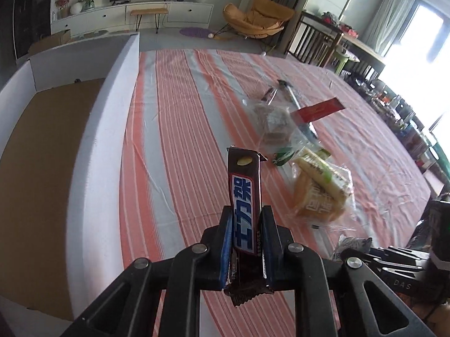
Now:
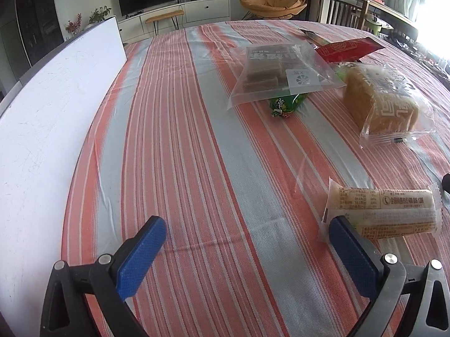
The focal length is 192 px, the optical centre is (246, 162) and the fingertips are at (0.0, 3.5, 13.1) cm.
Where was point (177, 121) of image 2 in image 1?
[201, 152]
